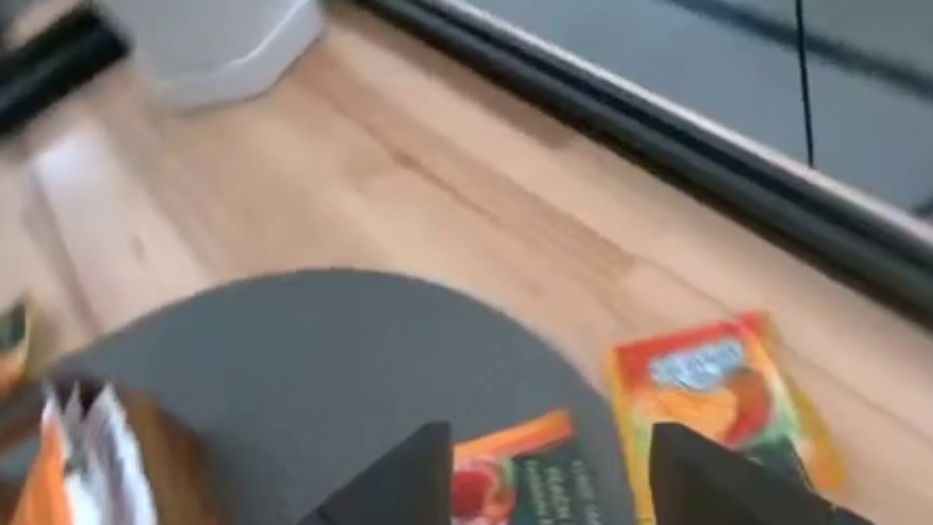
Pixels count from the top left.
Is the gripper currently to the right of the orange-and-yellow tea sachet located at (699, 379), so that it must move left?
Nope.

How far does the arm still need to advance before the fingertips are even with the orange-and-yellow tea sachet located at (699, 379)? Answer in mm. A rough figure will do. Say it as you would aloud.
One hundred twenty-eight millimetres.

